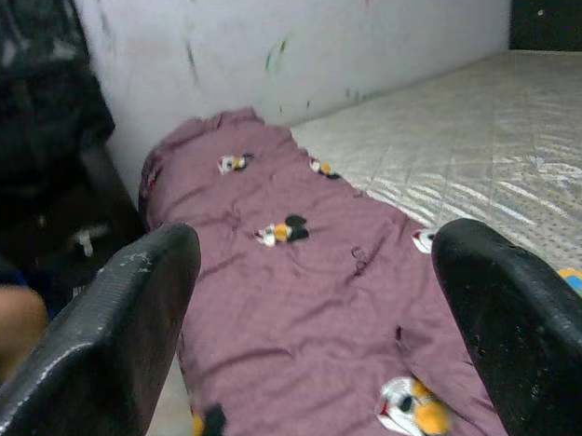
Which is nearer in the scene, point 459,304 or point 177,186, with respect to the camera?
point 459,304

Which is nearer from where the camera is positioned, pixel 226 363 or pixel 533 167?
pixel 226 363

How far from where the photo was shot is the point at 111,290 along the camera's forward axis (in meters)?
0.07

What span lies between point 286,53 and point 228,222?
2.570 ft

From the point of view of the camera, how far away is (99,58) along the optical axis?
1174mm

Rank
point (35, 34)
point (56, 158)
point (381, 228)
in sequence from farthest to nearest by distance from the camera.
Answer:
point (35, 34), point (56, 158), point (381, 228)

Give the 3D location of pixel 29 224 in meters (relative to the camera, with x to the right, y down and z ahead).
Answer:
(-0.658, 0.015, 0.958)

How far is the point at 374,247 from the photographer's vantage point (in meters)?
0.69

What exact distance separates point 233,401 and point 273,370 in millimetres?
65

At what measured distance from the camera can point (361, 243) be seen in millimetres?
709

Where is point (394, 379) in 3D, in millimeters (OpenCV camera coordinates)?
(126, 196, 459)

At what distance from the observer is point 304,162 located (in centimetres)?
105.9

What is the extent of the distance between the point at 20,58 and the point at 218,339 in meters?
1.02

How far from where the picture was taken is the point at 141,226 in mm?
1247

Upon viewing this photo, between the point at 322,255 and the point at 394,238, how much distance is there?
136mm

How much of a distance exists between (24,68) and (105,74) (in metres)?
0.37

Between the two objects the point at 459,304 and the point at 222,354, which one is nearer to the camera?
the point at 459,304

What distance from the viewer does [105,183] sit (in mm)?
1066

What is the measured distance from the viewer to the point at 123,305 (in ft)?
0.21

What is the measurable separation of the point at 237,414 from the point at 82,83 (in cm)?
84.6

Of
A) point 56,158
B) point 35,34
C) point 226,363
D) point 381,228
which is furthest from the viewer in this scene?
point 35,34

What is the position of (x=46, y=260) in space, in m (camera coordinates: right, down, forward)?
(-0.647, 0.112, 1.007)

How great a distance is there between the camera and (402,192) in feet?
2.86
